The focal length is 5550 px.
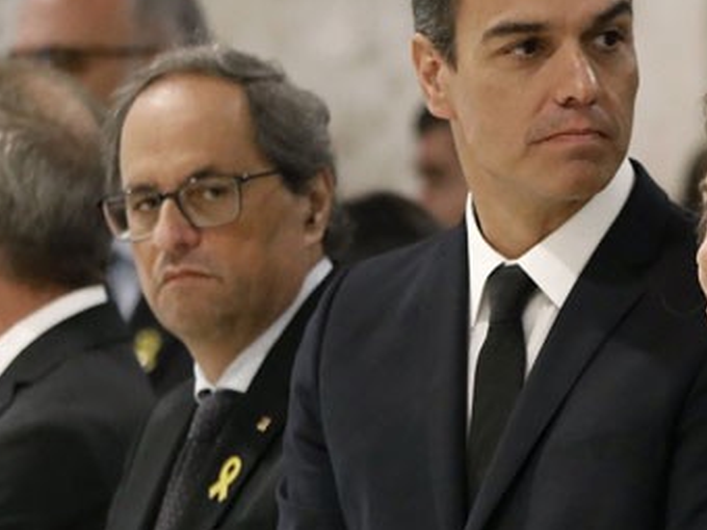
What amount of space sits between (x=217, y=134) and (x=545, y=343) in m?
1.72

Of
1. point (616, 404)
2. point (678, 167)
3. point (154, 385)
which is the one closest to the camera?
point (616, 404)

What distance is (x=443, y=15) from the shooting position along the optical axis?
806 cm

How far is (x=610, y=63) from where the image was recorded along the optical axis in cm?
788

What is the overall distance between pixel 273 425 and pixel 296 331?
32 cm

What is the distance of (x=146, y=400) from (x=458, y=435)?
87.9 inches

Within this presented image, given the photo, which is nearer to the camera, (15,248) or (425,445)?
(425,445)

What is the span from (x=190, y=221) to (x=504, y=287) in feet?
4.58

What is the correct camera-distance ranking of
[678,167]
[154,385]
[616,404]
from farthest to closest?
[678,167] → [154,385] → [616,404]

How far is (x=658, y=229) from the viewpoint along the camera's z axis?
25.6 ft

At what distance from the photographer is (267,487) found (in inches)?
340

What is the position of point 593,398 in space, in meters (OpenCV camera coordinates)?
(0.32, 0.18, 7.38)

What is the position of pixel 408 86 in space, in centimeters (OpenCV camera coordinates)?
(16, -51, 1582)

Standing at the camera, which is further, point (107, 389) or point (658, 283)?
point (107, 389)

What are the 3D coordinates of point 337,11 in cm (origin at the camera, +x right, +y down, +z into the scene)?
(-4, -73, 1587)

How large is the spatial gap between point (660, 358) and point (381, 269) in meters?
0.95

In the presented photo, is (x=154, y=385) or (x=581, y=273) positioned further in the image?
(x=154, y=385)

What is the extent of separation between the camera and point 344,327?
8149 mm

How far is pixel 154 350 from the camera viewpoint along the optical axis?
1124 centimetres

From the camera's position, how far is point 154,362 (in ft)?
36.7

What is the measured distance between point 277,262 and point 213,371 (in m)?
0.21

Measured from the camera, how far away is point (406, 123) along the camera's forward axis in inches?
625

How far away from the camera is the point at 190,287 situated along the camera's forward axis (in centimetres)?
897
